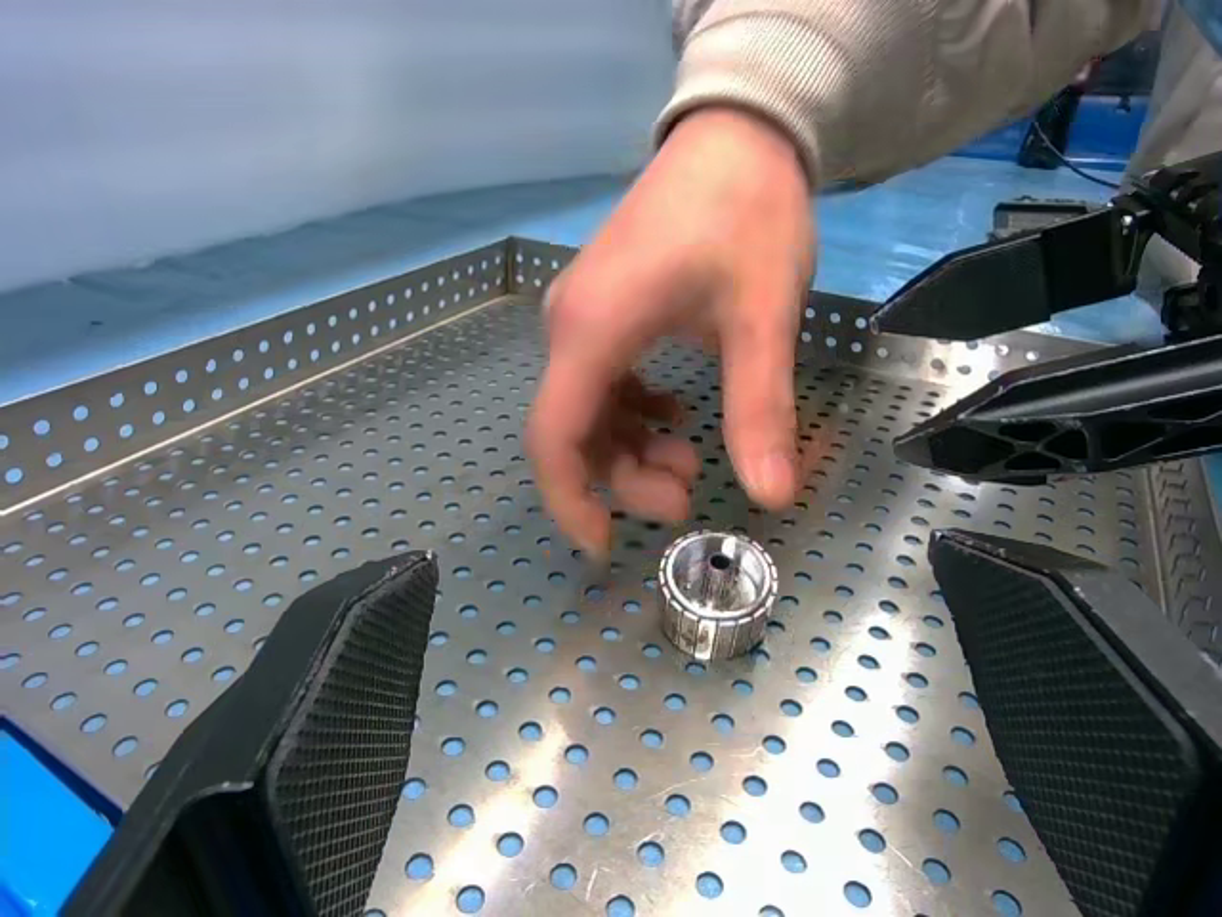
Teleop here, how wide is the roller at (716, 593) so I can set the jaws? (in centimeters) A rough figure will do. Leave out the unit. 4
